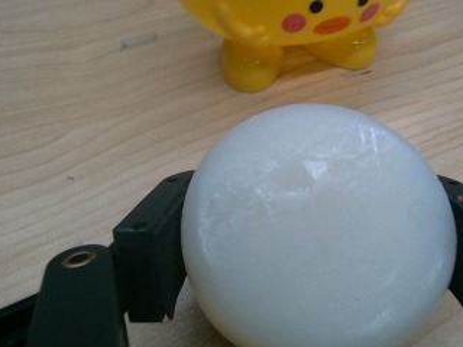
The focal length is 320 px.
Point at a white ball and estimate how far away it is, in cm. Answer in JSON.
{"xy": [320, 226], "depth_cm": 6.8}
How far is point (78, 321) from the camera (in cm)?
4.9
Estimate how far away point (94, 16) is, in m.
0.189
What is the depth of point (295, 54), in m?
0.180
